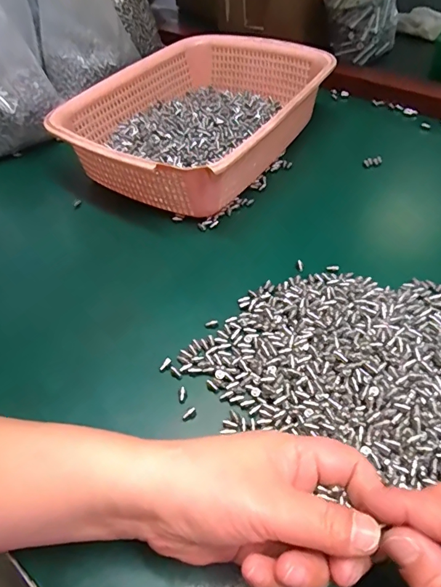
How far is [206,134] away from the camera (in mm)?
477

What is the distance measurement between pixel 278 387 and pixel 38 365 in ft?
1.886

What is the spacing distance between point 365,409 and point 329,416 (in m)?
0.024

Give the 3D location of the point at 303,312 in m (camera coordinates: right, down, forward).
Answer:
(0.063, 0.015, 0.333)

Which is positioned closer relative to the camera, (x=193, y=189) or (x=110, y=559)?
(x=110, y=559)

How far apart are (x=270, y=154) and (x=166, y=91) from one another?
0.194 metres

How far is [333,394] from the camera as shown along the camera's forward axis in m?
0.289

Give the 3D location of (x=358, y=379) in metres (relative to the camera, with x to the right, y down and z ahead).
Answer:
(0.091, 0.057, 0.289)

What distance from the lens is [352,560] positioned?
193 mm

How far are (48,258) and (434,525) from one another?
59.5 cm

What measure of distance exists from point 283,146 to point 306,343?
26.5 centimetres

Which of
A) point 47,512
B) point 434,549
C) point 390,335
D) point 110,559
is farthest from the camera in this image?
point 390,335

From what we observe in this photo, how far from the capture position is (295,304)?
1.116 ft

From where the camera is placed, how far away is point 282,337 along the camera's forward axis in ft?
1.065

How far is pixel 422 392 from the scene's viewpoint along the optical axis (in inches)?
11.08

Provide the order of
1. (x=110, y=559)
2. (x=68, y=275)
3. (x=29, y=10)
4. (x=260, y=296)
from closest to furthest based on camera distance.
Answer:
(x=110, y=559), (x=260, y=296), (x=29, y=10), (x=68, y=275)

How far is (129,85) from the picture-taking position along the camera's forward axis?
0.515 meters

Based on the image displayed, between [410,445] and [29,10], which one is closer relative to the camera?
[410,445]

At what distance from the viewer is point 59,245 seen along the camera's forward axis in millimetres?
627

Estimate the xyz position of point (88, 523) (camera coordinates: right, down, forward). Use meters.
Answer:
(-0.064, 0.112, 0.215)

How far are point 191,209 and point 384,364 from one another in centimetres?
22.3

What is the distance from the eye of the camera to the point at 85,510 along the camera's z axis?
0.209m

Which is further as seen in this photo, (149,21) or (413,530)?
(149,21)
